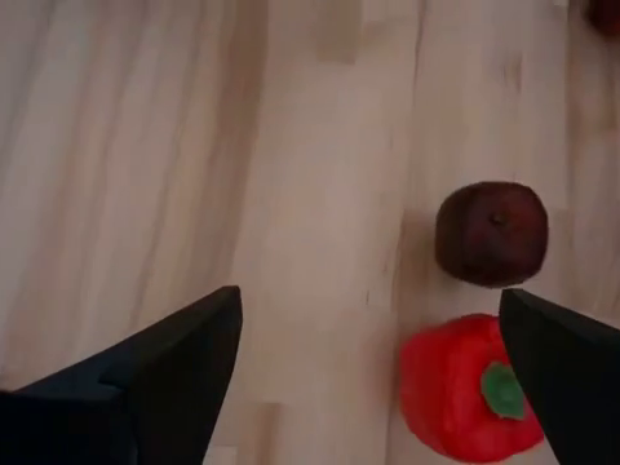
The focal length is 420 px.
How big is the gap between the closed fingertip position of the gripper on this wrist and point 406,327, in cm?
18.1

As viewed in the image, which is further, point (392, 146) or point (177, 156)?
point (392, 146)

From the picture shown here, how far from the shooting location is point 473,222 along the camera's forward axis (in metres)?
0.227

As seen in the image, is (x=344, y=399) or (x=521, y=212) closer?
(x=521, y=212)

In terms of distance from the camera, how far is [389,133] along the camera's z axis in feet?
1.003

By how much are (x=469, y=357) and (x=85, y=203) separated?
0.242 metres

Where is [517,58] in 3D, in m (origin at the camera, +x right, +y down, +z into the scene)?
(0.173, -0.145, 0.336)

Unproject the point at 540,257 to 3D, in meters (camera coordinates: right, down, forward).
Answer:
(0.132, 0.014, 0.229)

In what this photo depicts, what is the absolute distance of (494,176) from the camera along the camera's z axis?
1.018 ft

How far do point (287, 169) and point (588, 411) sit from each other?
0.240m

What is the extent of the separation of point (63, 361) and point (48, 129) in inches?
5.64

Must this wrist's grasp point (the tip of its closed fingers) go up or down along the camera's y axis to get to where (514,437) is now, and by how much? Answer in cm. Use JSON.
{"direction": "down", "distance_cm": 8.1}

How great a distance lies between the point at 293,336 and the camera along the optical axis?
0.877 feet

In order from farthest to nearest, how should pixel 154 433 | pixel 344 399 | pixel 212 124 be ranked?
pixel 212 124, pixel 344 399, pixel 154 433

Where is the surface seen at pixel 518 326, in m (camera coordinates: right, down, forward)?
(0.050, 0.022, 0.095)

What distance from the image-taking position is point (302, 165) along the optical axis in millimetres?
292

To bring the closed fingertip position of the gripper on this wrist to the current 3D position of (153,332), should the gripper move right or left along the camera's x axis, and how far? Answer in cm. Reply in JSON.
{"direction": "left", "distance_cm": 4.7}

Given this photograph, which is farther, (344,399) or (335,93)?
(335,93)

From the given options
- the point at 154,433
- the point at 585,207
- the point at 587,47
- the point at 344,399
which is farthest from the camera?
the point at 587,47

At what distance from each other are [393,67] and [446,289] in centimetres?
17.3

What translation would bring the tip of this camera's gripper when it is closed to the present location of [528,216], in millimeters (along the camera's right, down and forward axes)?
(106, -29, 119)

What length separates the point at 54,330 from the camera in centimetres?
25.1

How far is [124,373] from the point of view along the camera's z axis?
64 mm

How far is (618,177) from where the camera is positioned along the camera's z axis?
1.067ft

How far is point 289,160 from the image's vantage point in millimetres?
292

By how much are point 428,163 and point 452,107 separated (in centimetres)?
5.3

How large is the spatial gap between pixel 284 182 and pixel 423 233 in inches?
4.07
